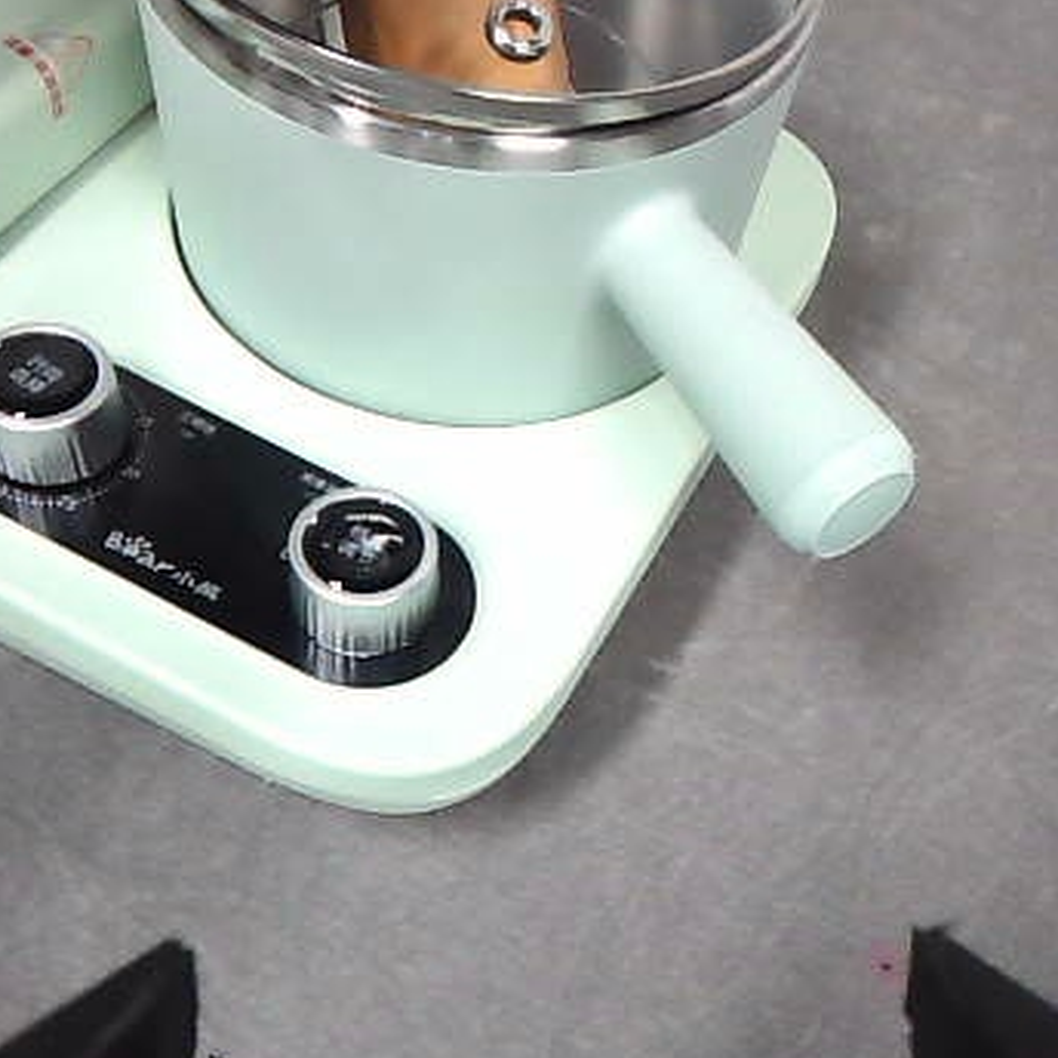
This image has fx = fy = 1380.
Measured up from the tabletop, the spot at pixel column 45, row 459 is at 66 millimeters.
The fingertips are 201 millimeters off the tabletop.
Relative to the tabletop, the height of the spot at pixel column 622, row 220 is 119 millimeters.
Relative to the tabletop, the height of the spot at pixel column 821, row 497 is 116 millimeters.
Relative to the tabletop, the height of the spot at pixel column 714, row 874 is 0 millimeters.
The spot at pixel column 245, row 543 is 56 millimeters above the tabletop.
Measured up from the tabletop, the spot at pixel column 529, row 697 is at 54 millimeters.
